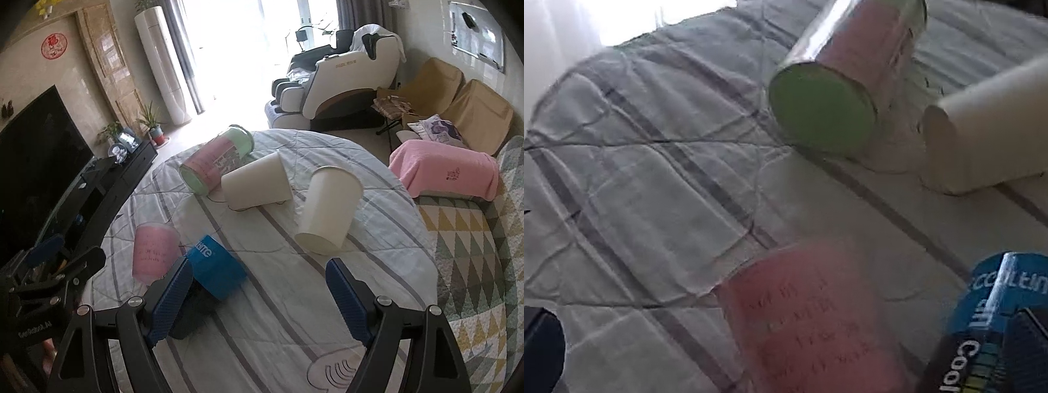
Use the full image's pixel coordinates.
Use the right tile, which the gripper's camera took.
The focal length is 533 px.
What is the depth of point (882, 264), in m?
0.264
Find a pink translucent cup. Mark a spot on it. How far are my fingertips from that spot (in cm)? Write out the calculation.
Where the fingertips would meet: pixel (778, 296), depth ≈ 13.1 cm
Pink translucent cup: pixel (814, 349), depth ≈ 17.9 cm
Ahead = object depth - fingertip depth = 17.9 - 13.1 = 4.8 cm
Right of the fingertips ≈ 1.2 cm
Down from the fingertips ≈ 3.2 cm
Distance = √(ahead² + right² + down²) = √(4.8² + 1.2² + 3.2²) = 5.9 cm
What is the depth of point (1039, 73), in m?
0.274
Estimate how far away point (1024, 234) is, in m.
0.276
